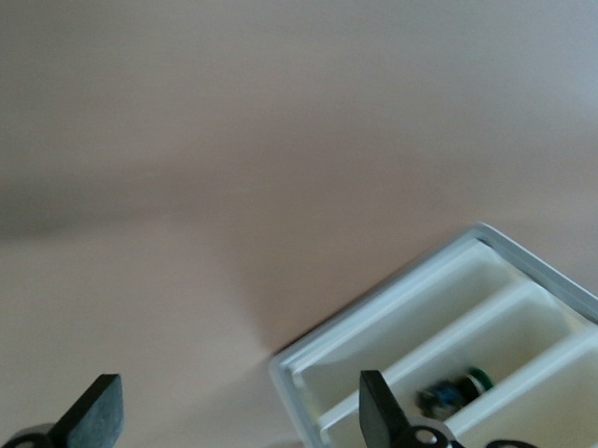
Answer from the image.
From the wrist cam's viewpoint, getting the tool on the button at [452, 390] means going down.
Relative to the jaws, the side-to-side position of the button at [452, 390] is two hundred eleven millimetres to the right.
